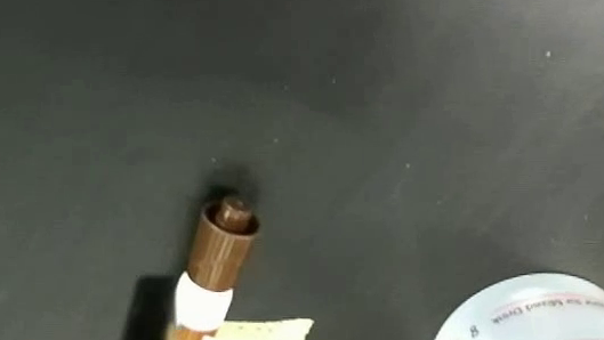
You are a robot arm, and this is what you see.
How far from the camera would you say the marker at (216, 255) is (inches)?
roughly 9.6 inches
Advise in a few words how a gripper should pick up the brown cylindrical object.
Grip it gently around its sides
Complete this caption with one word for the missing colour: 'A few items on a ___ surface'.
Black
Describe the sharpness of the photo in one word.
Soft
